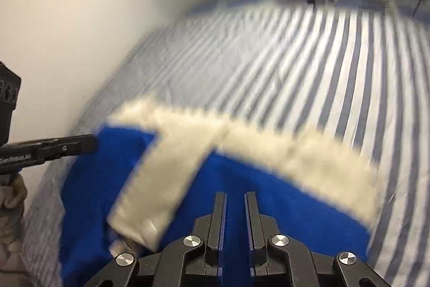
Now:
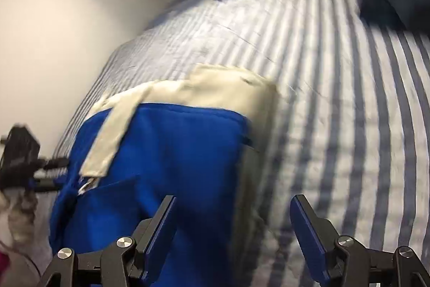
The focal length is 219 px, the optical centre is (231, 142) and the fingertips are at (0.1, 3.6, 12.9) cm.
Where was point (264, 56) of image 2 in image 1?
[354, 115]
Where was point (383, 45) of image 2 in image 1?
out of view
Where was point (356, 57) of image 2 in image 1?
out of view
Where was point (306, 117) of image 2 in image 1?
[401, 221]
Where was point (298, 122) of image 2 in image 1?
[394, 227]
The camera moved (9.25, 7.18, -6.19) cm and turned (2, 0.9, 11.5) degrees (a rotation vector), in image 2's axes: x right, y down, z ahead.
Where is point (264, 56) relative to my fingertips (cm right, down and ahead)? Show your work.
Same point in image 1: (354, 115)
Lens distortion: too large to triangulate
Depth ≈ 29.4 cm
Right of the camera ≈ 4.7 cm
Down from the camera ≈ -12.2 cm
From the fingertips = (right, down, depth) - fingertips = (4.7, -12.2, 29.4) - (0.1, 3.6, 12.9) = (4.6, -15.8, 16.5) cm
Between the fingers? no
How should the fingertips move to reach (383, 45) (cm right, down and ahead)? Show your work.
Same point in image 1: out of view, so can't triangulate
Depth ≈ 20.8 cm
Right of the camera ≈ 19.2 cm
Down from the camera ≈ -12.2 cm
From the fingertips = (right, down, depth) - fingertips = (19.2, -12.2, 20.8) - (0.1, 3.6, 12.9) = (19.1, -15.8, 7.9) cm
Between the fingers? no
